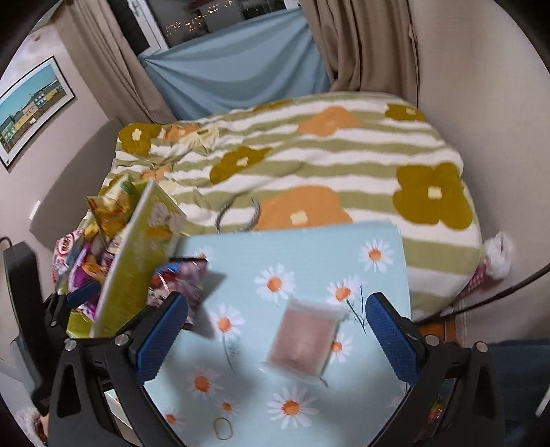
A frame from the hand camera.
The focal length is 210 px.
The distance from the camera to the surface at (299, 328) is 228 millimeters.
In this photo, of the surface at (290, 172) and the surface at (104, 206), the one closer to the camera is the surface at (104, 206).
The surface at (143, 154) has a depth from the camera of 966 millimeters.
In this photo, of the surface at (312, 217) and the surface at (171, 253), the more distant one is the surface at (312, 217).
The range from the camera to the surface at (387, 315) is 85 millimeters.
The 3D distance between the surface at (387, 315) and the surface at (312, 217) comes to 486 millimeters.
